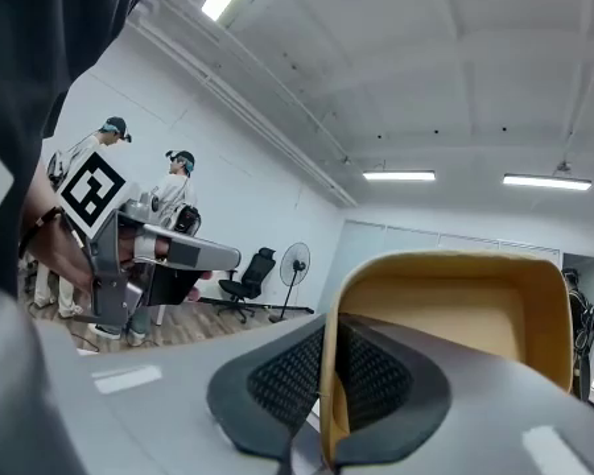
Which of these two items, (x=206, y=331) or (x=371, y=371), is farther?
(x=206, y=331)

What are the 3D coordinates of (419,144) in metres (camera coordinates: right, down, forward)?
(2.340, -1.840, 3.158)

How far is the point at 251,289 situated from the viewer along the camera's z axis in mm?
3421

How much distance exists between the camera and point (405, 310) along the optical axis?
0.116m

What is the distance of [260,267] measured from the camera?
361.4 cm

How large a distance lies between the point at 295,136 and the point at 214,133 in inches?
58.25

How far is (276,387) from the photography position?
73mm

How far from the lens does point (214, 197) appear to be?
124.06 inches

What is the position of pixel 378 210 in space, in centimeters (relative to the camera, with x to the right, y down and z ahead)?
(197.3, -65.9, 454.4)

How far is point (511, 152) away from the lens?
2.016 metres

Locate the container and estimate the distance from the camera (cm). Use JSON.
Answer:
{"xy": [471, 313], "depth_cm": 10.4}

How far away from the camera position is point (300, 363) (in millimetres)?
85

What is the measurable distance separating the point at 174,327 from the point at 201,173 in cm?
215.9

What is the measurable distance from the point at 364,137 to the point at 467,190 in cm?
259.0

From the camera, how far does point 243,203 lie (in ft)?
11.365

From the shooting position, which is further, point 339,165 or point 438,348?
point 339,165

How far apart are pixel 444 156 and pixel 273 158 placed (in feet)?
11.140

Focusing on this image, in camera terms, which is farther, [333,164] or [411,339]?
[333,164]
